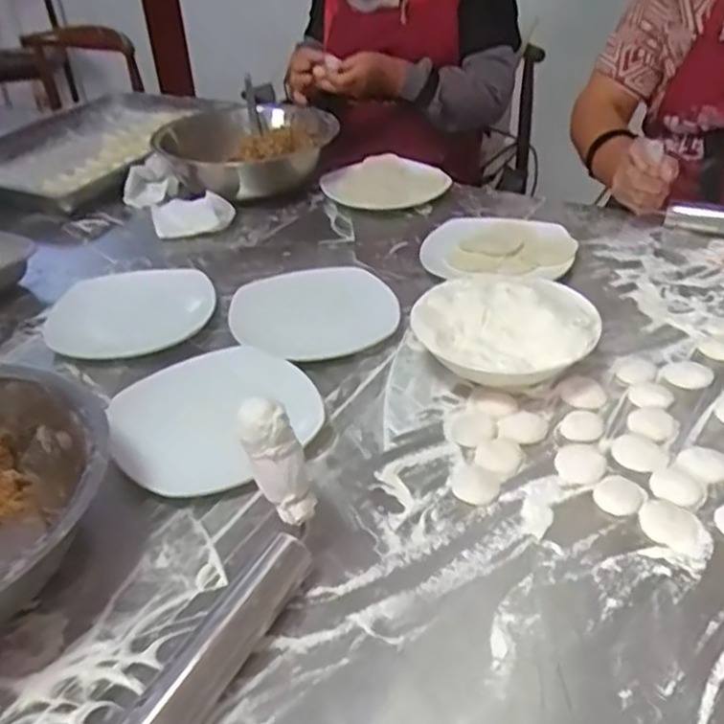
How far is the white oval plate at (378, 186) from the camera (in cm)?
109.4
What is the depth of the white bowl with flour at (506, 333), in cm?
68.2
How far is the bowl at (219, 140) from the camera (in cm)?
112.9
